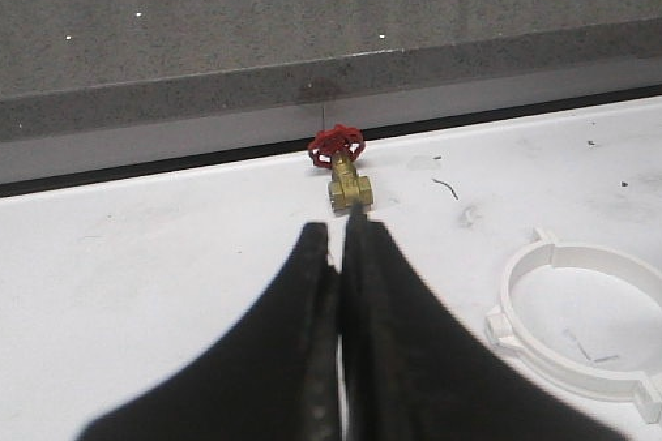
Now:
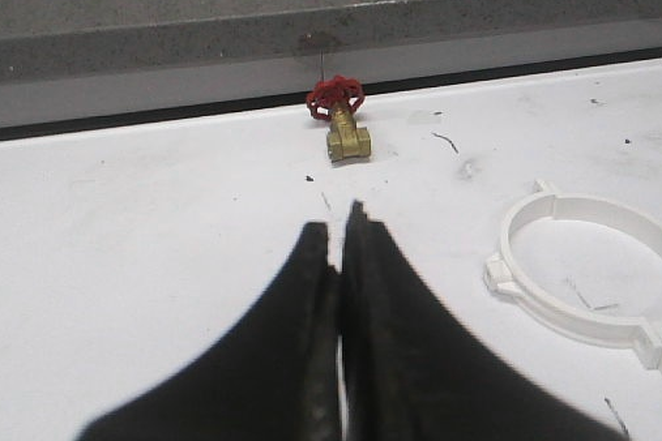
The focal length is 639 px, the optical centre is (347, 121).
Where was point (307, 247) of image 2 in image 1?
on the gripper
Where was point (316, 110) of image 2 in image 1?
[318, 158]
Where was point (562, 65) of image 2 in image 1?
[558, 106]
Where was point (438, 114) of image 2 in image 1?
[437, 159]
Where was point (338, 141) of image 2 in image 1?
[340, 191]
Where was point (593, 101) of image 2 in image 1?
[590, 142]
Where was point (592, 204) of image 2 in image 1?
[590, 252]
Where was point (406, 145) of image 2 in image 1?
[407, 192]
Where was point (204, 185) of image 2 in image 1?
[209, 238]
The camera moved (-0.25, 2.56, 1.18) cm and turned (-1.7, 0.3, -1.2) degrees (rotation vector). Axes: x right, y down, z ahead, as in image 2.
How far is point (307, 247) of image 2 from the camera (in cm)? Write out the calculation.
Match in image 1: it moves with the camera, so can't triangulate
Depth by eye ≈ 11.1 cm
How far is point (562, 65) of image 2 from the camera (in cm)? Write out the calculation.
Match in image 1: (558, 106)
Lens distortion: small
Without the rotation = (558, 106) rotated by (1.7, -0.3, 1.2) degrees = (555, 91)
Disparity in y = 91 - 65 = 26 px
Pixels from centre = 91 - 121 = -30 px
Depth = (focal length * move down - pixels from centre * move ahead) / disparity = (639 * 2.56 - (-30) * 1.18) / 26 = (1635.84 - (-35.4)) / 26 = 1671.24 / 26 = 64.3 cm
